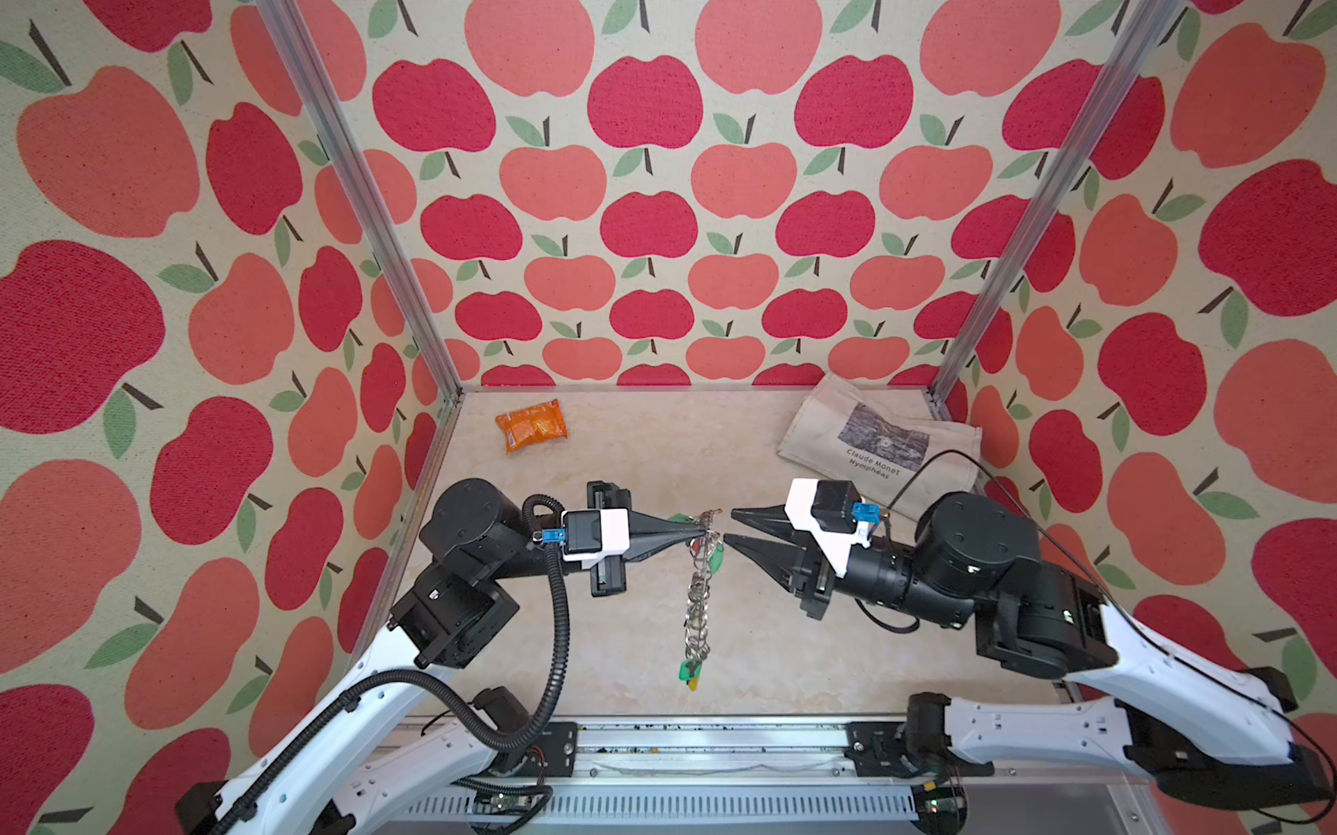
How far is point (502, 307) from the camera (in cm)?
111.2
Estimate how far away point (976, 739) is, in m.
0.60
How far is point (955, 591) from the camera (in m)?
0.37
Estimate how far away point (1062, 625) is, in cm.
37.8
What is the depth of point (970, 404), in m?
1.16
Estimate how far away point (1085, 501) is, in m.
0.81
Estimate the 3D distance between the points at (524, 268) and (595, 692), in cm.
80.9
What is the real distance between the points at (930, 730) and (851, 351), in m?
0.81
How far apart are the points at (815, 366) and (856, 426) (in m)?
0.23
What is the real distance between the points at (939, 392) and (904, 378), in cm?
9.5
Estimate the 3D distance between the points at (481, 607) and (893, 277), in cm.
100.1
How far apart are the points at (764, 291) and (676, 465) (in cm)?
42.0
